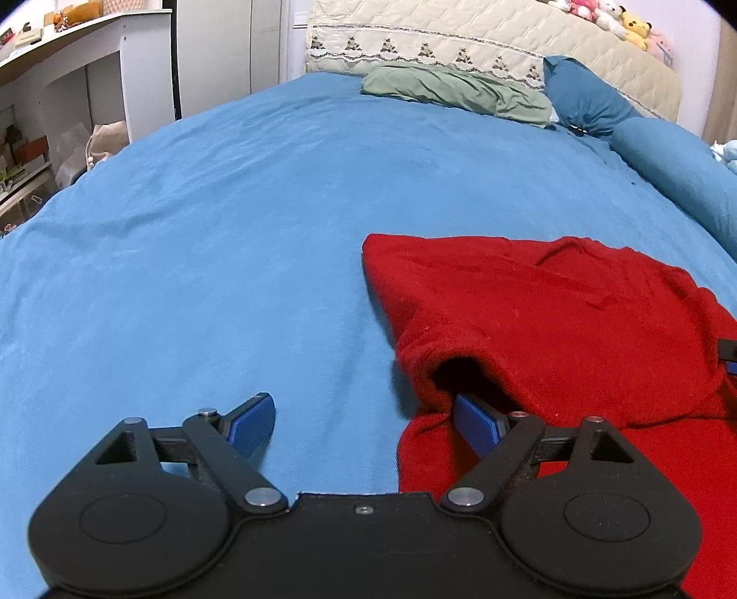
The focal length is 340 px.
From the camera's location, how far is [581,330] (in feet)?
0.57

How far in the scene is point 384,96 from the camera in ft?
2.90

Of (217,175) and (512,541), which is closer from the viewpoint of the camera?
(512,541)

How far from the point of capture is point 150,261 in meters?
0.19

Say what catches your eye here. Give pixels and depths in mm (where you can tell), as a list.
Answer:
- green pillow (455, 92): 862 mm
- quilted headboard (484, 41): 994 mm
- blue bolster (677, 170)
- blue pillow (585, 101): 927 mm
- red knit garment (552, 314): 185 mm
- blue bed sheet (230, 240): 218 mm

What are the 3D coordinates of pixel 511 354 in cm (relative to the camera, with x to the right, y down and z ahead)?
(7.1, 1.6, 15.6)

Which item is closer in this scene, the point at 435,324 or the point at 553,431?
the point at 553,431

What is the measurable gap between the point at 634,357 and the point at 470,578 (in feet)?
0.63

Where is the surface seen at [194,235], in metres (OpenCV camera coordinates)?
(-0.122, -0.061, 0.221)

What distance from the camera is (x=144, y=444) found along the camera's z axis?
0.246ft

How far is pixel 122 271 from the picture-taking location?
0.605 ft

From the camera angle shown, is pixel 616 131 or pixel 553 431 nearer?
pixel 553 431

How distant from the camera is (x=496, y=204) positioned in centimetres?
32.0

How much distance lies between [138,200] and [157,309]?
0.17 m

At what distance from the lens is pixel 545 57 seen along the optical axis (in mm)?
966

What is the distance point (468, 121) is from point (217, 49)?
825mm

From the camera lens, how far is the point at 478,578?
0.132ft

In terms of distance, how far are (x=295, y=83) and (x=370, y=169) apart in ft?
2.80
